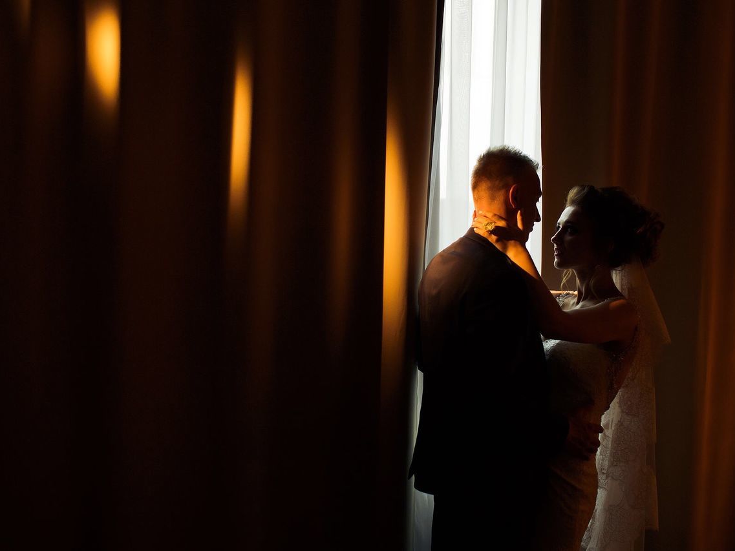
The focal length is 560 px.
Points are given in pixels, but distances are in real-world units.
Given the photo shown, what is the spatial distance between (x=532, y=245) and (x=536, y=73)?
0.68 meters

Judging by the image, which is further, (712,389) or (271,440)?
(712,389)

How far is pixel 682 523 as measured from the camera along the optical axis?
2368 millimetres

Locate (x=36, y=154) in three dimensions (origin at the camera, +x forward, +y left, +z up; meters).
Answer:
(1.67, 0.97, 0.35)

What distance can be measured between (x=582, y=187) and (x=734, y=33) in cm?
120

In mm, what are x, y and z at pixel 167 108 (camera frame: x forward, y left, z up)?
(1782, 626, 521)

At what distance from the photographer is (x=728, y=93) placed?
2359mm

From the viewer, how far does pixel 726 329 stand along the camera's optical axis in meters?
2.41

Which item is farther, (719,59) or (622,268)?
(719,59)

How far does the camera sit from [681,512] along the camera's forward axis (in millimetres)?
2370

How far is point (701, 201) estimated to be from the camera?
2349 mm

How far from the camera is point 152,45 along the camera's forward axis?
1.77 m

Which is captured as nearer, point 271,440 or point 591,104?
point 271,440

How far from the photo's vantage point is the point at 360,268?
1.96 meters

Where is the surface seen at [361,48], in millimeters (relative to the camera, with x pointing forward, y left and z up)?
(1954, 22, 787)

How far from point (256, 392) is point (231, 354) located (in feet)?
0.51

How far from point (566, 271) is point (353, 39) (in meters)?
1.19

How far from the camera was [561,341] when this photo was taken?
1836mm

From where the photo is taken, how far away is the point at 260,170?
1.86 metres

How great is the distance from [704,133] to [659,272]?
610mm

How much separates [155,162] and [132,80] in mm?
253
